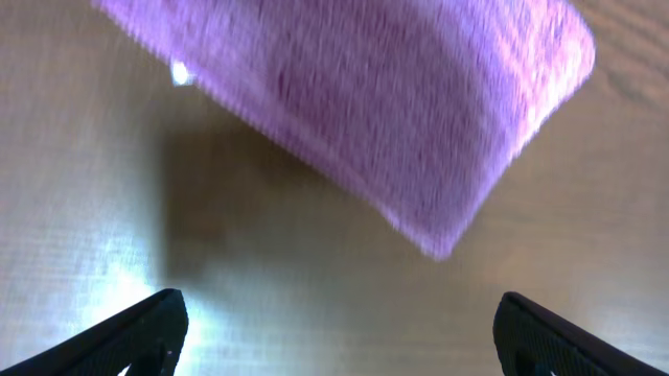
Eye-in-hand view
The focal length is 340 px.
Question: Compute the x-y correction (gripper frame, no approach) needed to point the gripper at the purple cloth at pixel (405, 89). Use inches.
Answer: right by 0.9, up by 2.1

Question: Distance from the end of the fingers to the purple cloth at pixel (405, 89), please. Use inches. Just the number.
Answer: 2.8

